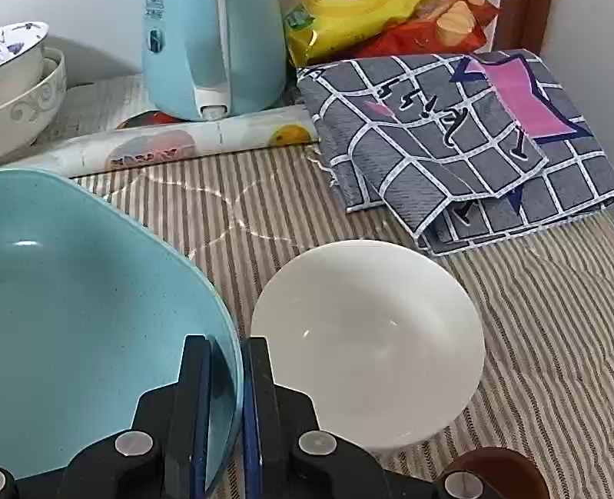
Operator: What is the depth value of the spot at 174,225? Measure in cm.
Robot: 35.7 cm from the camera.
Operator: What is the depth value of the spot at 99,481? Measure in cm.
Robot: 6.4 cm from the camera.
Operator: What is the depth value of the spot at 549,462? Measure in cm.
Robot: 24.6 cm from the camera.
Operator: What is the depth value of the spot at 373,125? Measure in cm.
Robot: 34.3 cm from the camera.
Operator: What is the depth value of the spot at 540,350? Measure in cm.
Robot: 29.9 cm from the camera.
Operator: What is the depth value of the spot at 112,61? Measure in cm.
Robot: 50.7 cm from the camera.
